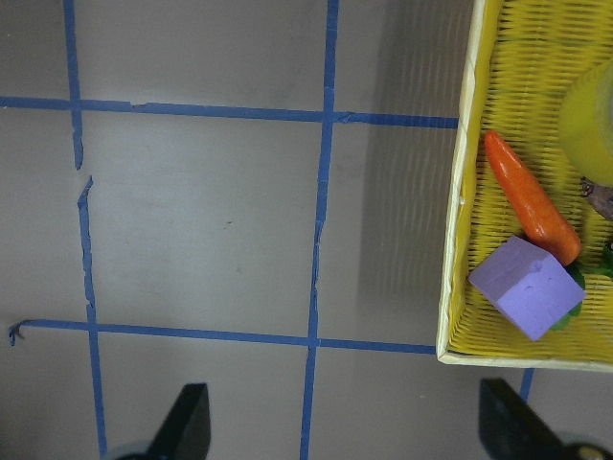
Q1. What is the distance between the camera and the point at (423, 429)? In centimetres, please. Roughly is fine.
A1. 50 centimetres

Q2. Which one is deeper in the image, the point at (464, 113) or the point at (159, 325)?
A2. the point at (159, 325)

Q3. Compute the depth of the point at (36, 132) in camera coordinates. In centimetres, please. Roughly is fine.
A3. 43 centimetres

Q4. I'd like to know the distance between the point at (435, 271) and the point at (541, 147). In centimetres, please. Roughly is fine.
A4. 15 centimetres

